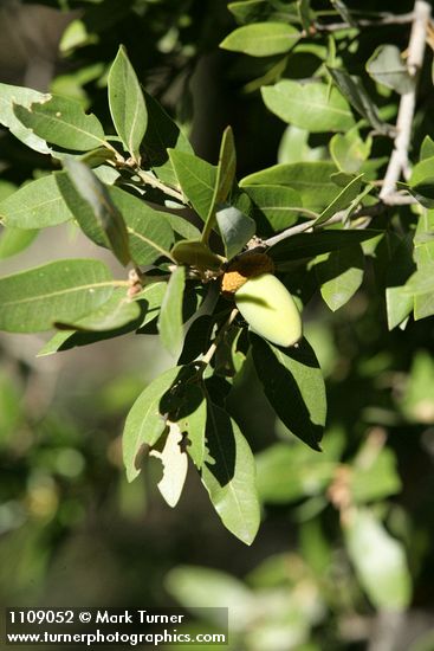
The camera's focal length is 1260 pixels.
Prompt: If you measured the green acorn with a tape, what would you get along its longest side?
Response: 2.7 cm

Prompt: gripper aperture needed for the green acorn?
Response: 1.4 cm

Prompt: Planning a pinch grasp on the bare twig near (343,216): how wide is it?
Response: 0.3 cm

Prompt: Depth estimate for the fuzzy golden acorn cap near (245,271), please.
Response: 35.7 cm

